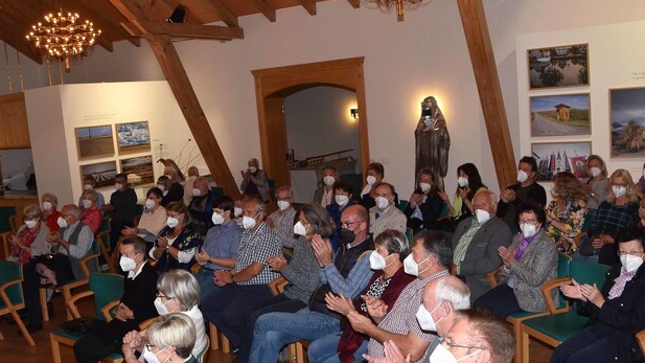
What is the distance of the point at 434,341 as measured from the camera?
375cm

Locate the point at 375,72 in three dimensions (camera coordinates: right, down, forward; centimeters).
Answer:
(91, -185, 1238)

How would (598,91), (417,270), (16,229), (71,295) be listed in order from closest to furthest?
(417,270) < (71,295) < (598,91) < (16,229)

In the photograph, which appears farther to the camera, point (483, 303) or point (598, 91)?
point (598, 91)

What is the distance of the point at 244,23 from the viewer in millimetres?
13826

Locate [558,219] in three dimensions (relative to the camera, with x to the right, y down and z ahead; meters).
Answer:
(2.26, 0.36, 6.92)

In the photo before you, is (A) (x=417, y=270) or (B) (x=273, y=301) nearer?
(A) (x=417, y=270)

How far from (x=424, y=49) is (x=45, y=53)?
25.3 ft

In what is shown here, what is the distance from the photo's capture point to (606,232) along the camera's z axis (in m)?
6.67

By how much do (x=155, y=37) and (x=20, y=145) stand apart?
4726mm

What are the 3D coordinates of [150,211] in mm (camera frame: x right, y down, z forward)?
(-2157, 380, 9062)

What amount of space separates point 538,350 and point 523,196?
8.35 feet

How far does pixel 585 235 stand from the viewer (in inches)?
267

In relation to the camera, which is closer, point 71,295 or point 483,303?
point 483,303

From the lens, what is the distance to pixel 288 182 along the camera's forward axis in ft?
48.0

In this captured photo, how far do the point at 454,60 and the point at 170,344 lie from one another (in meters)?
8.69

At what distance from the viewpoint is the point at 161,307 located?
15.3ft

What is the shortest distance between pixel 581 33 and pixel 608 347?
6218mm

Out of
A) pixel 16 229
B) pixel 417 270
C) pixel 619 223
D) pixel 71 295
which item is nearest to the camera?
pixel 417 270

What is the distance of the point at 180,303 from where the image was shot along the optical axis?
4597mm

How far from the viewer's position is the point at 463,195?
846 centimetres

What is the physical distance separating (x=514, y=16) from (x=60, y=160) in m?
8.28

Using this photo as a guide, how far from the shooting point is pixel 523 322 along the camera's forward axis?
5210 mm
